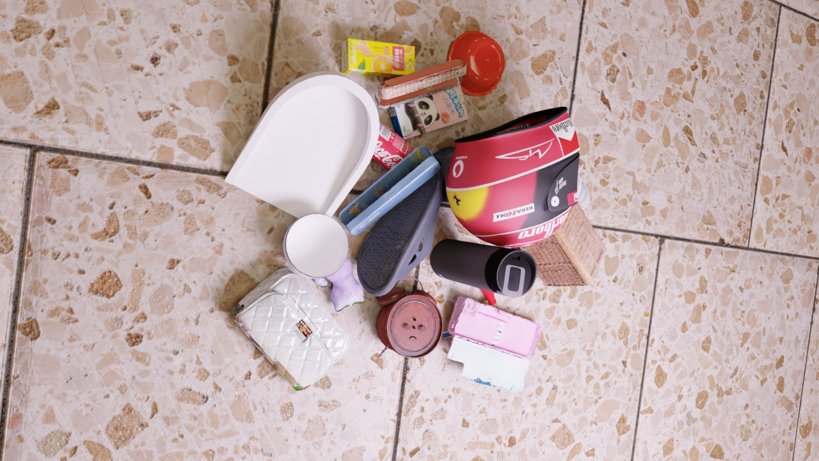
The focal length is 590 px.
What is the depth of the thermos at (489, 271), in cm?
109.2
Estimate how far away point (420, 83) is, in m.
1.068
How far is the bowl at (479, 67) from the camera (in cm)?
117.6
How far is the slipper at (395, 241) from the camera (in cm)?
111.3
